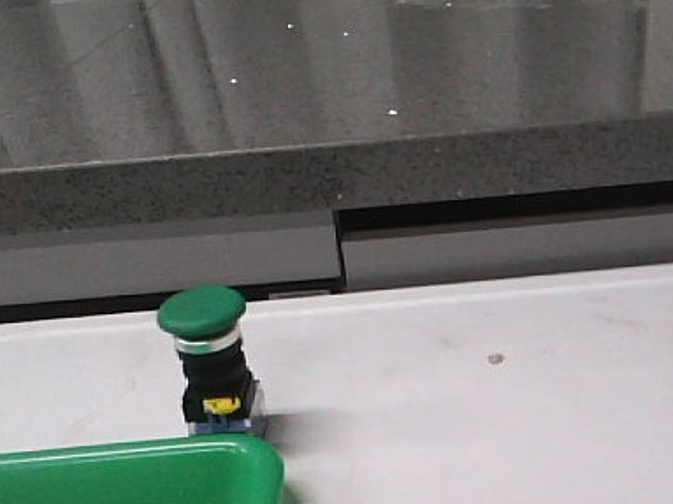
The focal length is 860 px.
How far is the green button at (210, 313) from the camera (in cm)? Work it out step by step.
True size ≈ 3.6 cm
Edge pixels: (159, 313), (243, 313)
Apparent size = 243 - 159 = 84 px
Distance from the camera = focal length · true size / apparent size = 860 · 3.6 / 84 = 36.9 cm
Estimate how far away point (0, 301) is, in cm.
55.1
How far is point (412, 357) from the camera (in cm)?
47.6
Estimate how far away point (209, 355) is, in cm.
37.7
